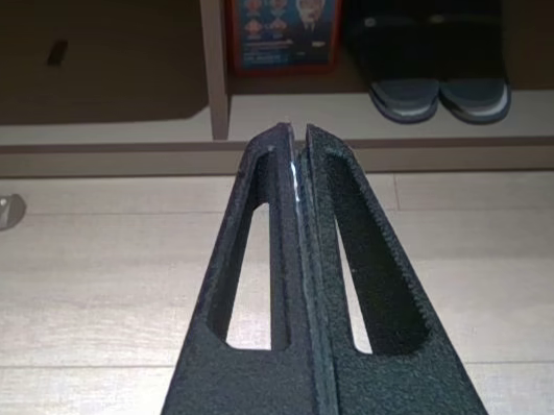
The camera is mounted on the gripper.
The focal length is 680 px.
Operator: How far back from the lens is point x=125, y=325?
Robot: 30.4 in
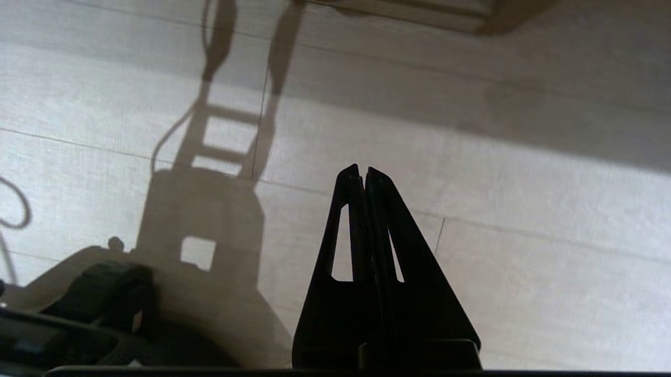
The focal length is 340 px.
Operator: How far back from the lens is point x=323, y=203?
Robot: 19.1 in
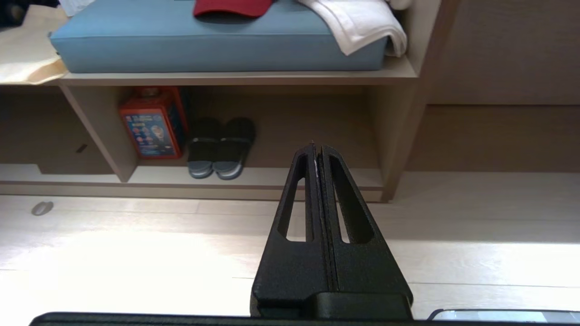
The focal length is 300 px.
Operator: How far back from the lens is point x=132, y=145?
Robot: 36.8 in
